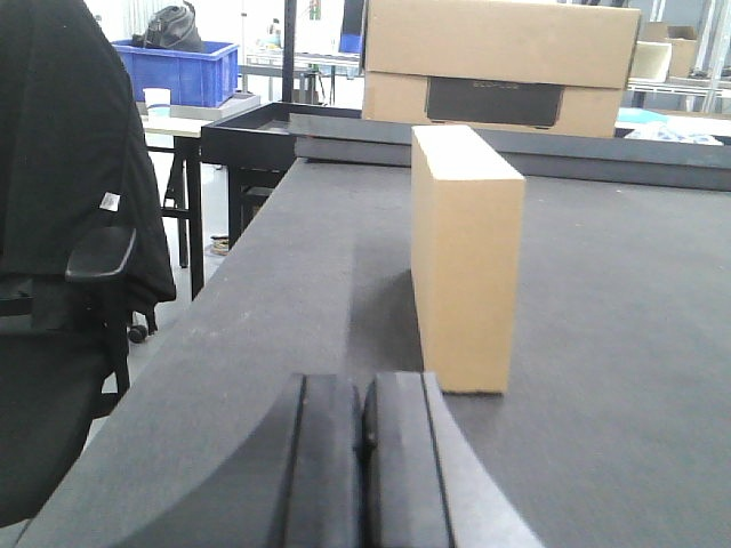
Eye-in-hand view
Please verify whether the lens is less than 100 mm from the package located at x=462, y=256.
no
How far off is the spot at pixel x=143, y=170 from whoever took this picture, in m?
1.073 m
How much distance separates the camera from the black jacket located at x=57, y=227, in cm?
98.6 cm
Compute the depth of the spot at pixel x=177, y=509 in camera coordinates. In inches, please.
2.8 in
